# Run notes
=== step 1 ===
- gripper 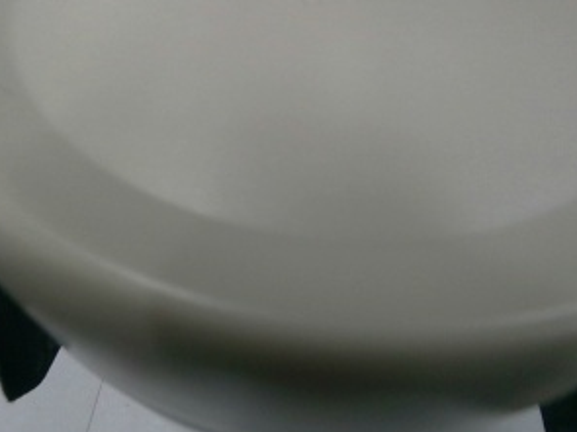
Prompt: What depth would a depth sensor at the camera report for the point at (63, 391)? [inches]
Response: 7.2 in

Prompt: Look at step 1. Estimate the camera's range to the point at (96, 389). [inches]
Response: 7.3 in

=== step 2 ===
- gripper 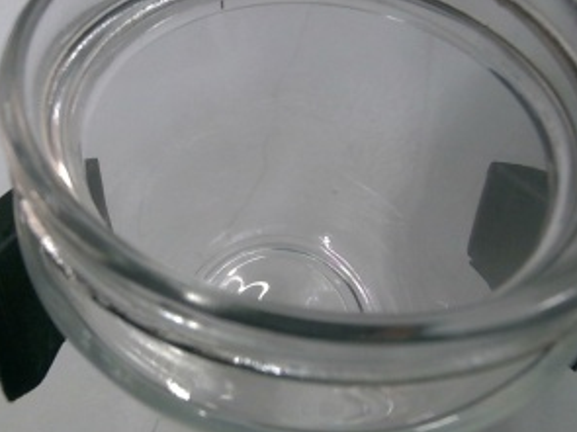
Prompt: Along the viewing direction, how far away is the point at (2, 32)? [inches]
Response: 11.4 in

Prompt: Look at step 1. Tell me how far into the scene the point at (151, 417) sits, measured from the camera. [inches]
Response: 7.2 in

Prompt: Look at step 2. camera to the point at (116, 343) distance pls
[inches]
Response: 2.6 in

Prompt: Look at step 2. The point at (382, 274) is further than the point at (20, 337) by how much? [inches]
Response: 4.6 in

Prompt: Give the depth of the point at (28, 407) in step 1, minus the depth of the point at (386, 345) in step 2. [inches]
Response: 4.6 in

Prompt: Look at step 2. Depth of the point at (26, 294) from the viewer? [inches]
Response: 2.8 in

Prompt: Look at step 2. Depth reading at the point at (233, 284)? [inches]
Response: 7.4 in

